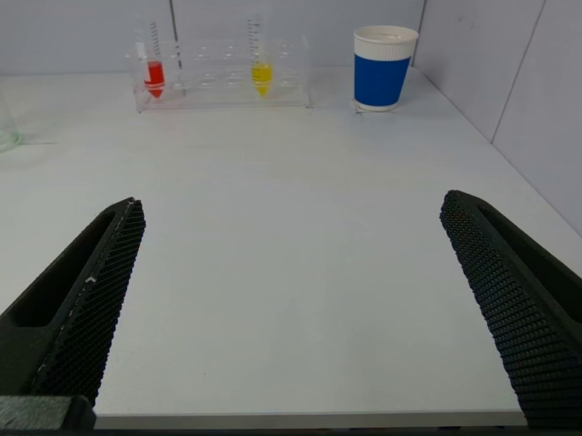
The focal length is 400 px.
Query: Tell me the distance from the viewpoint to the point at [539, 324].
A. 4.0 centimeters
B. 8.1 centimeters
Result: B
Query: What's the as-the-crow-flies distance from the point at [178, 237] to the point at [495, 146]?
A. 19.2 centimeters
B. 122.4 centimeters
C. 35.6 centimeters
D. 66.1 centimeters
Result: C
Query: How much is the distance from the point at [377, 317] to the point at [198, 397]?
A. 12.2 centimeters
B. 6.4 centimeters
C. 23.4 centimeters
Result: A
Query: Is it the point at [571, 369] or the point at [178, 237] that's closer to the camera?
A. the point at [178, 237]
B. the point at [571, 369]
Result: B
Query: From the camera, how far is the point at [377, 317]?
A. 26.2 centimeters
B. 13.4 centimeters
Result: A
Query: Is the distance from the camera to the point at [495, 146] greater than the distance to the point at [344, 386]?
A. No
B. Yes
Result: B
